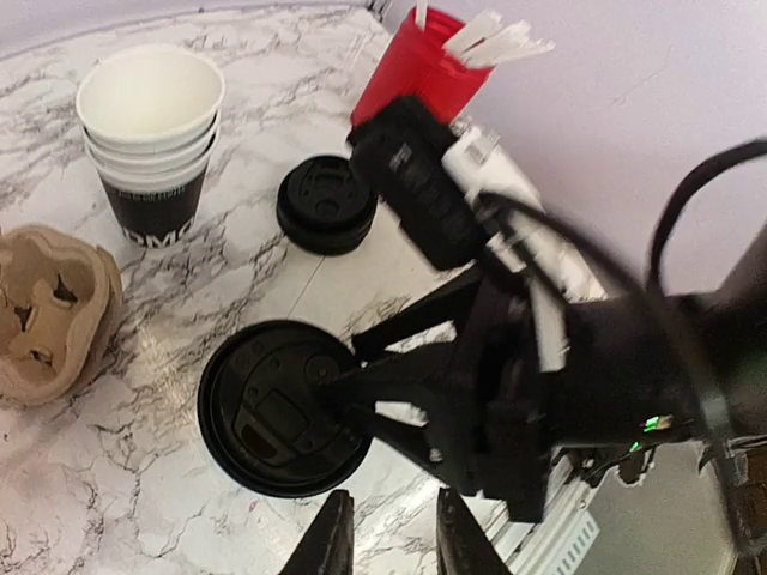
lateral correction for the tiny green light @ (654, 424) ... right 8.5cm
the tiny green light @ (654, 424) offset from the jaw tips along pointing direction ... 1.9cm
